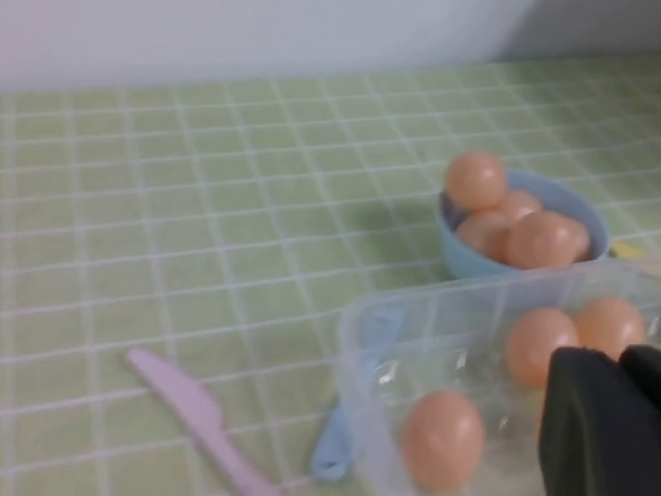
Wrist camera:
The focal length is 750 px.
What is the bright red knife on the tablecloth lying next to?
The knife-like utensil is not bright red but pale pink or mauve, and it lies near a blue utensil.
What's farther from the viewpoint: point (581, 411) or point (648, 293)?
It's point (648, 293).
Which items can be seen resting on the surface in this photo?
Egg-like objects, a bowl, a clear container and plastic utensils.
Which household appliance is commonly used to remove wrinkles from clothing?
An iron.
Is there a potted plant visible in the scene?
No, there is not.
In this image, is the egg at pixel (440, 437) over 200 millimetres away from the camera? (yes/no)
yes
